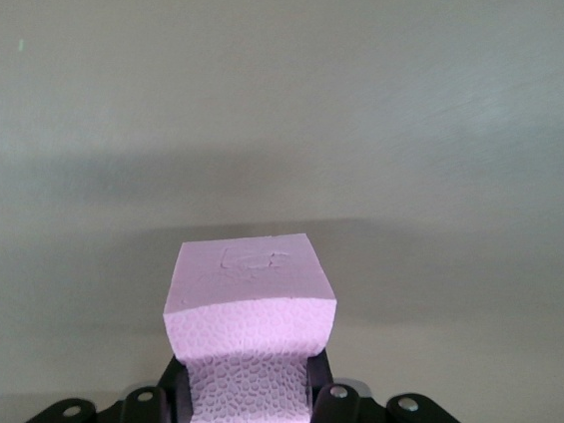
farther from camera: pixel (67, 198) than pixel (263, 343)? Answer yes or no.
yes
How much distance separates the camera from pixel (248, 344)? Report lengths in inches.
Roughly 5.3 inches.
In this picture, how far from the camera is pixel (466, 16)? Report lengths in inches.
It's roughly 8.9 inches from the lens.
